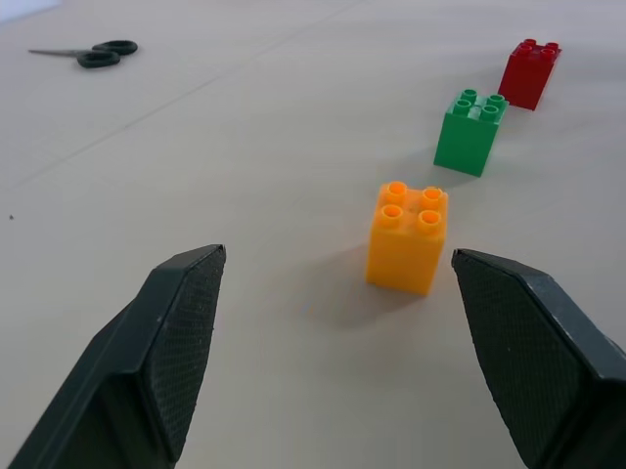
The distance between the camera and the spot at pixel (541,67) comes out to 28.4 cm.
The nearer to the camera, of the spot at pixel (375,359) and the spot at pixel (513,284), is the spot at pixel (513,284).
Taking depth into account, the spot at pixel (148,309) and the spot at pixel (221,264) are 3.6 cm apart.
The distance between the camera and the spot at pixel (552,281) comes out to 7.2 cm.
